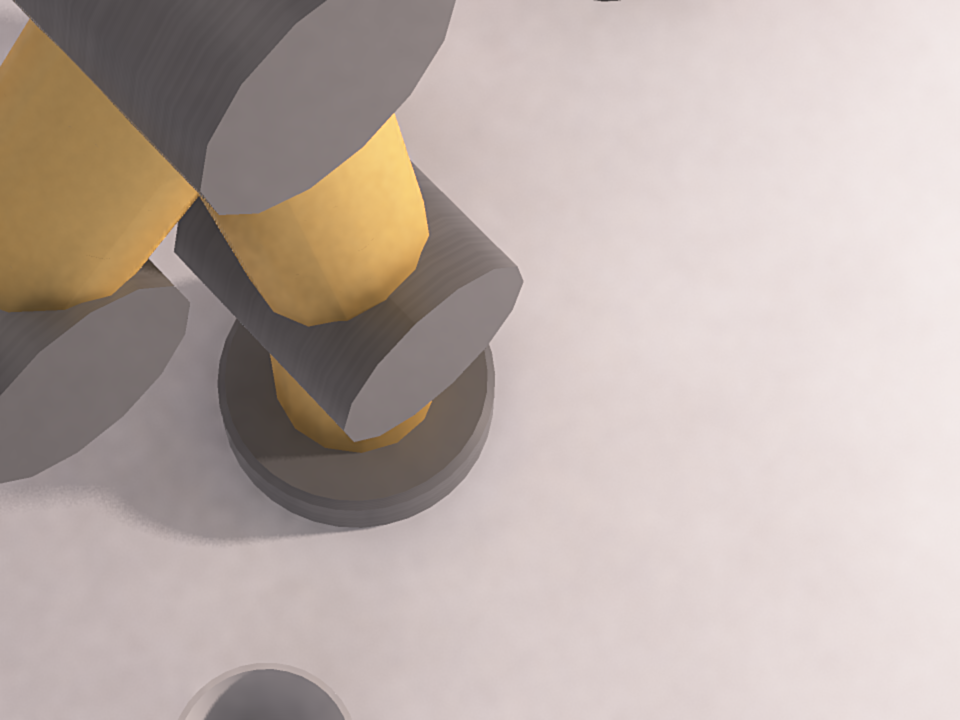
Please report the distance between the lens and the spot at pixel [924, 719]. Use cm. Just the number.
109.8
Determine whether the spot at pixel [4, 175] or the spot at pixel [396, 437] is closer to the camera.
spot at pixel [4, 175]
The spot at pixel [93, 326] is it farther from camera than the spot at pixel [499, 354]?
no
